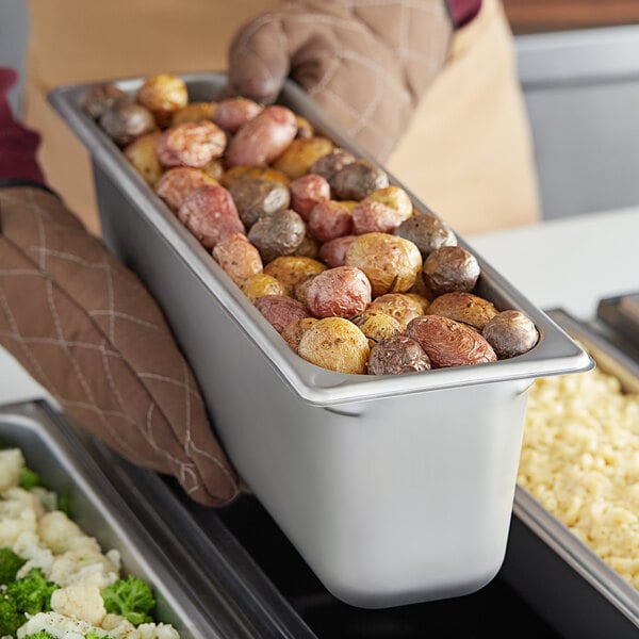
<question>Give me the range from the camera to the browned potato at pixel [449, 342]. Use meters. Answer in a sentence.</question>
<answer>I'd estimate 0.891 meters.</answer>
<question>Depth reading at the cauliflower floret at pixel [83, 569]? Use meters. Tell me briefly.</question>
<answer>1.040 meters.</answer>
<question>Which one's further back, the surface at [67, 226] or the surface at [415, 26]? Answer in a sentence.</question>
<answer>The surface at [415, 26] is the more distant one.</answer>
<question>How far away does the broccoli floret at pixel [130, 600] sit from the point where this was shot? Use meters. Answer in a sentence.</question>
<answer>The camera is 1.013 meters from the broccoli floret at pixel [130, 600].</answer>
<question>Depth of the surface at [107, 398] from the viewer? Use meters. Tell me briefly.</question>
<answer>Close to 1.070 meters.</answer>
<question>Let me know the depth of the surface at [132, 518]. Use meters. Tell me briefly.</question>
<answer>Around 1.087 meters.</answer>
